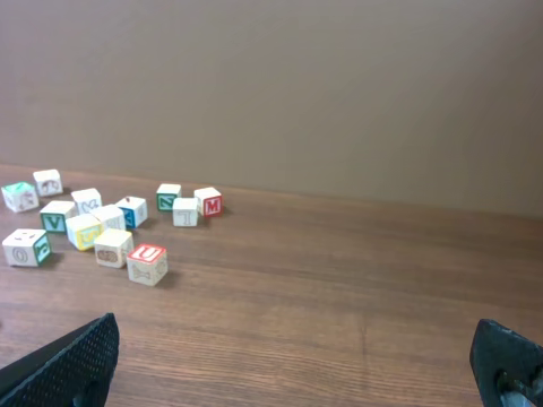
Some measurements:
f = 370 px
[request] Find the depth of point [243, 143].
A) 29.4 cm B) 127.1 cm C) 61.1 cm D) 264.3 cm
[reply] C
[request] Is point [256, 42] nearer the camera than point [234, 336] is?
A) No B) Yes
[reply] A
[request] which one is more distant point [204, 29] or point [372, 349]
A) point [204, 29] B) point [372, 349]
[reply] A
